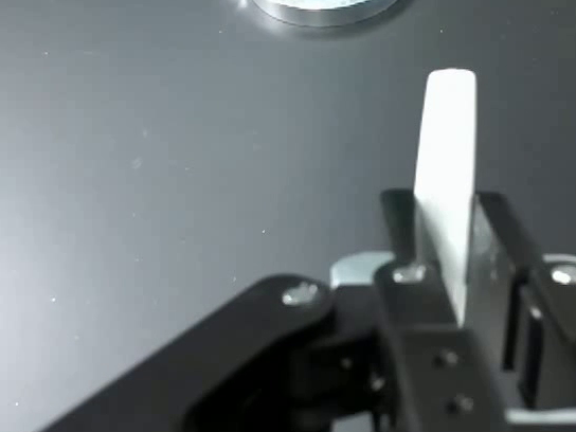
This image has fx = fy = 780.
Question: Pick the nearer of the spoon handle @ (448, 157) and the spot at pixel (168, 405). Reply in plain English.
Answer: The spot at pixel (168, 405), it seems.

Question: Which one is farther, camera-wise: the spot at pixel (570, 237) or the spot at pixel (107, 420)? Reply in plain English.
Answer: It would be the spot at pixel (570, 237).

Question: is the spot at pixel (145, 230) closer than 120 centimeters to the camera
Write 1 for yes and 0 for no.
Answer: 1

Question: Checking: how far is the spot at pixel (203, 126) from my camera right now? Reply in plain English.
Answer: Its depth is about 57.8 centimeters.

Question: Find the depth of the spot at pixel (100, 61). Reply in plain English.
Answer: Around 63.4 centimeters.

